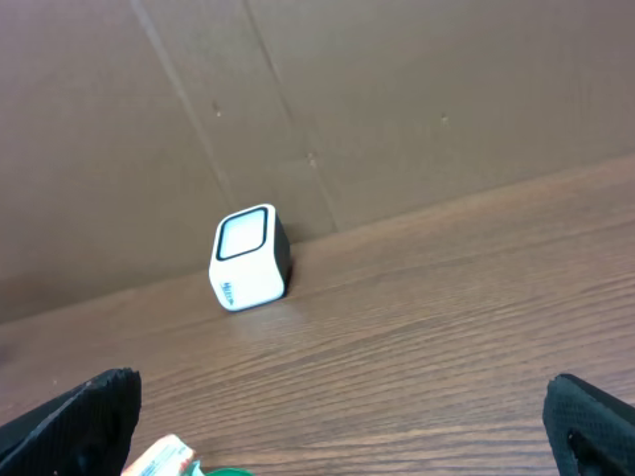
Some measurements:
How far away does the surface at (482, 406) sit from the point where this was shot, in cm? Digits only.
29.3
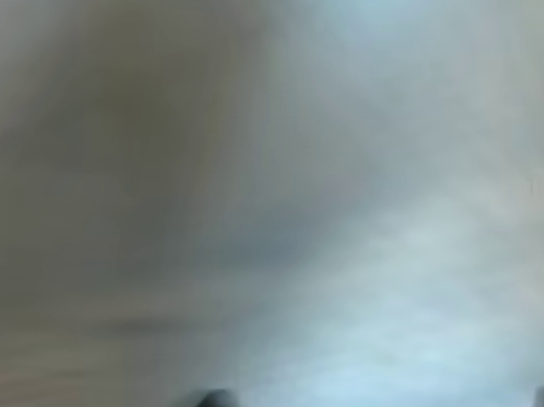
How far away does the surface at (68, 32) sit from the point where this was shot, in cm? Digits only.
23.3
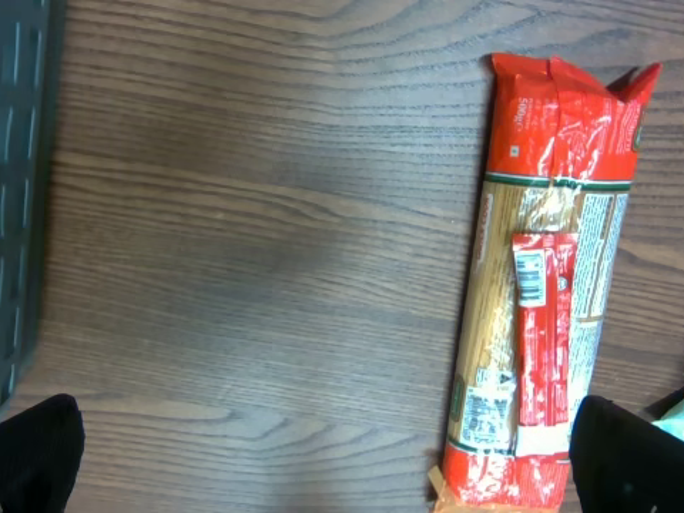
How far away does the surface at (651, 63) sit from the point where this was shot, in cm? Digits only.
27.6
